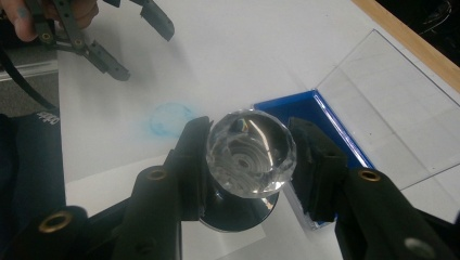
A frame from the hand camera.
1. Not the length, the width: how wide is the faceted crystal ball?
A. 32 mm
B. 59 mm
A
